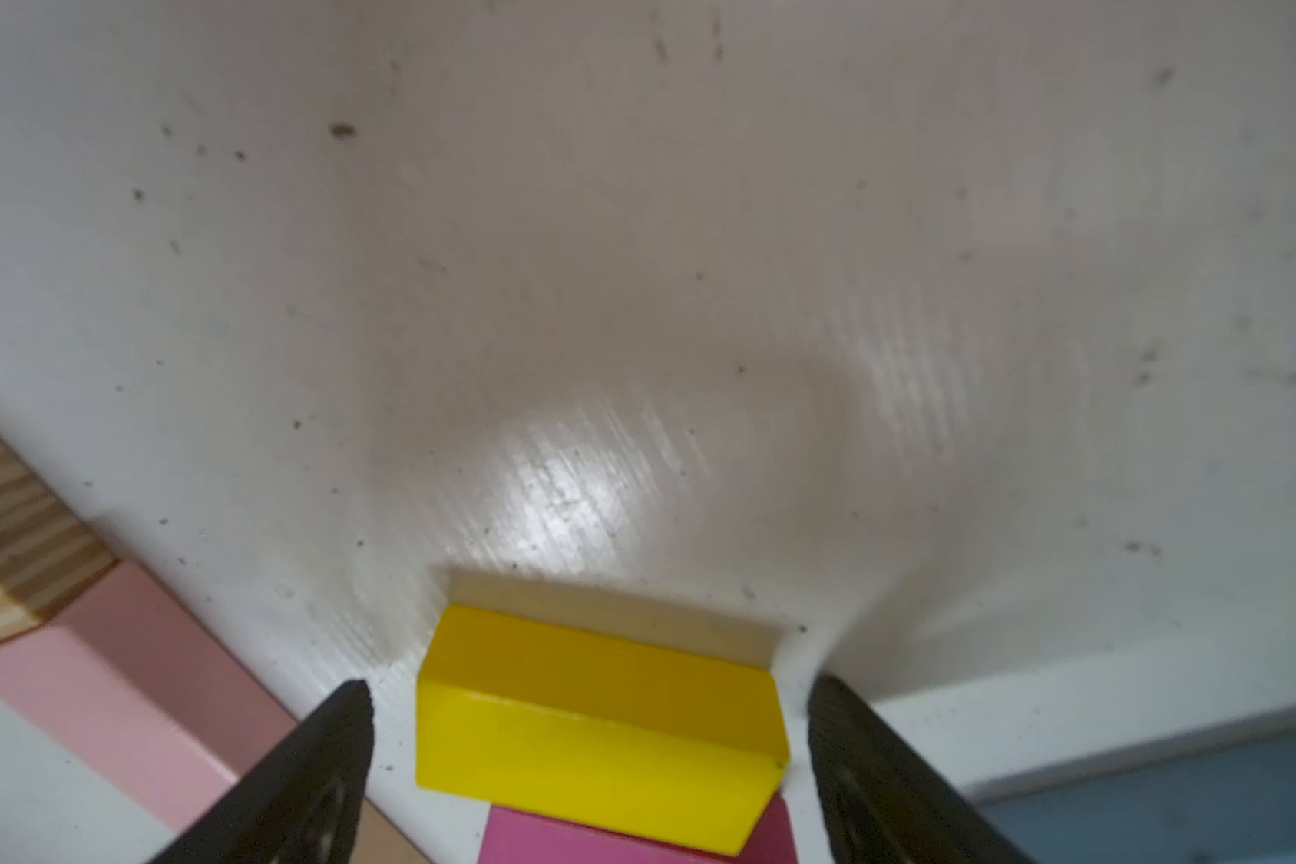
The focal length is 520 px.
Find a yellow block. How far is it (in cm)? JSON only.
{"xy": [611, 733], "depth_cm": 8.4}
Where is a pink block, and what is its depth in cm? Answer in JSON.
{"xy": [130, 686], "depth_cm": 9.4}
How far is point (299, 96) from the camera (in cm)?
6.1
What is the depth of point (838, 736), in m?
0.09
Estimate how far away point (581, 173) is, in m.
0.06
